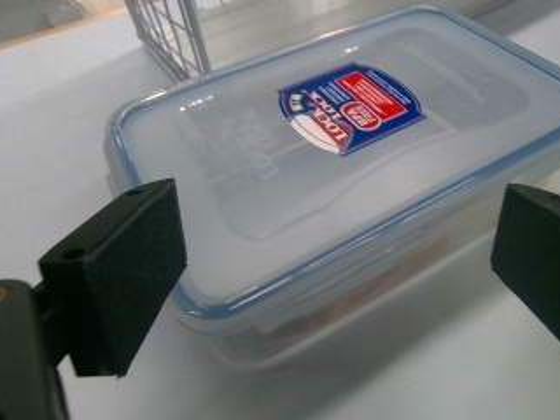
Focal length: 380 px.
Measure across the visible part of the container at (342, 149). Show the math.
Real size ≈ 12.8 cm
Edge pixels: (311, 42), (422, 270)
Size in pixels = √((422 − 311)² + (270 − 42)²) = 254 px
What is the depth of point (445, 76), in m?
0.178
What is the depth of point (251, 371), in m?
0.162
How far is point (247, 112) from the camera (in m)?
0.165
